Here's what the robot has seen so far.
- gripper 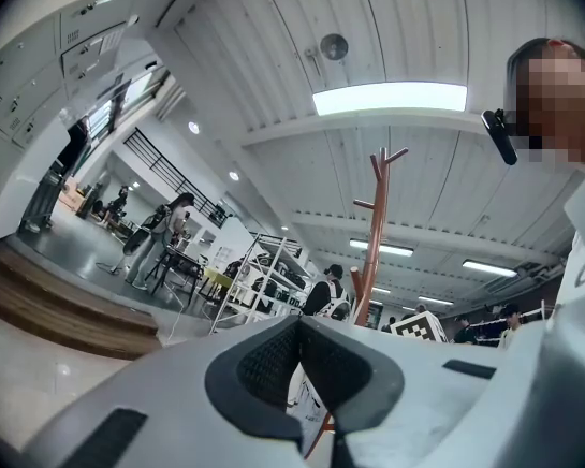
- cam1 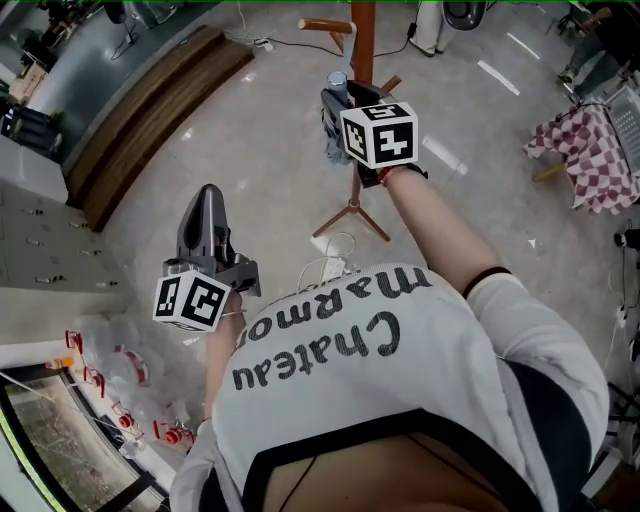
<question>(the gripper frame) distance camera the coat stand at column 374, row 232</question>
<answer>~1.4 ft</answer>
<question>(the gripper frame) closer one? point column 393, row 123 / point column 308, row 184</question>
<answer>point column 393, row 123</answer>
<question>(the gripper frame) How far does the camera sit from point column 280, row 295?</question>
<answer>~10.3 ft</answer>
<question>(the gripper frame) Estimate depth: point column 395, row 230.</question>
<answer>~8.5 ft</answer>
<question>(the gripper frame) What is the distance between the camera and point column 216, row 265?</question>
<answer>~19.7 ft</answer>
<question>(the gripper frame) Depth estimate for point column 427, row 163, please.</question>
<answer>~4.8 ft</answer>
